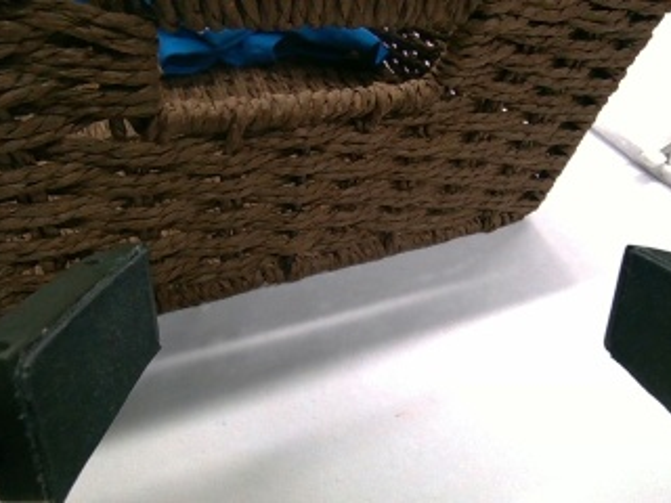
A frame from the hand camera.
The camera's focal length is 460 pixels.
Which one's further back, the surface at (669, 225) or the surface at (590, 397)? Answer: surface at (669, 225)
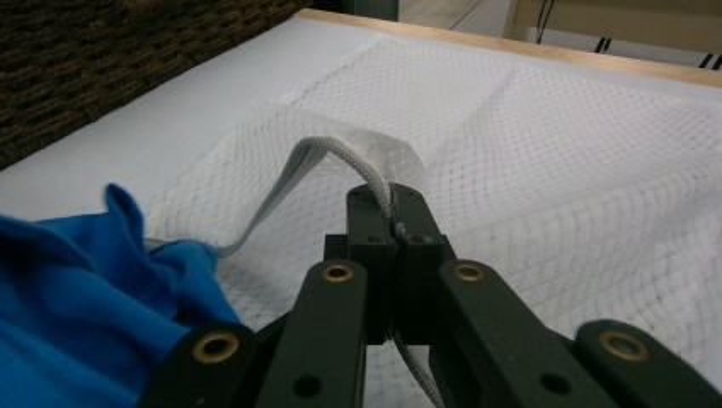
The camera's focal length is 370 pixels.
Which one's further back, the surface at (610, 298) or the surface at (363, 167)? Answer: surface at (610, 298)
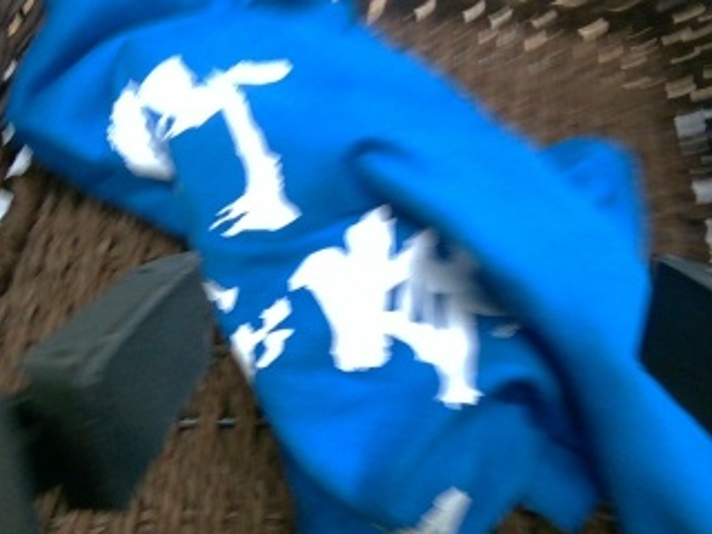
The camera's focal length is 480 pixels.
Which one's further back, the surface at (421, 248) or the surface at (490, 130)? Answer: surface at (490, 130)
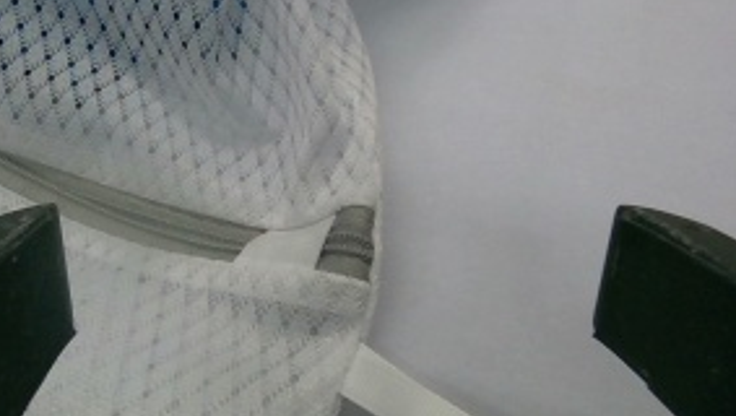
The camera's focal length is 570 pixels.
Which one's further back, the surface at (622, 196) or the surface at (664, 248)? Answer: surface at (622, 196)
